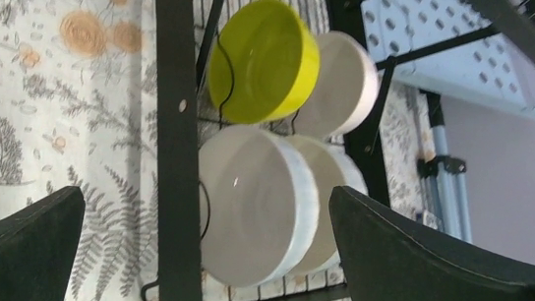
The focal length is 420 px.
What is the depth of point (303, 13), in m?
0.566
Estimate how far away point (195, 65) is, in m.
0.312
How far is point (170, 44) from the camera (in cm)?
33.8
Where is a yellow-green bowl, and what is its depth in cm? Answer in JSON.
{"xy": [267, 42], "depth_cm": 39.2}
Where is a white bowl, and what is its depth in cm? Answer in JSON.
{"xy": [255, 175], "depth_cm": 32.2}
